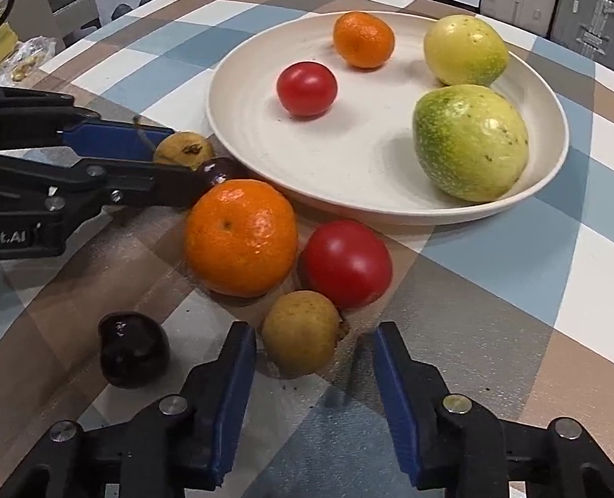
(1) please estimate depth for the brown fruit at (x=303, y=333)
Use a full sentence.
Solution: From the lens, the brown fruit at (x=303, y=333) is about 123 mm away.
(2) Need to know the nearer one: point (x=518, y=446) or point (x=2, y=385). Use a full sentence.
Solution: From the camera's viewpoint, the closer of point (x=518, y=446) and point (x=2, y=385) is point (x=518, y=446).
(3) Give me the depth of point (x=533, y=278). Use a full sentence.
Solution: Point (x=533, y=278) is at a depth of 154 mm.
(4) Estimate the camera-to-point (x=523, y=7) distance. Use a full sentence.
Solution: The distance between the lens and point (x=523, y=7) is 1169 mm.
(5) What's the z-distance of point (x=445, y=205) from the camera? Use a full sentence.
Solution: Point (x=445, y=205) lies at roughly 176 mm from the camera.
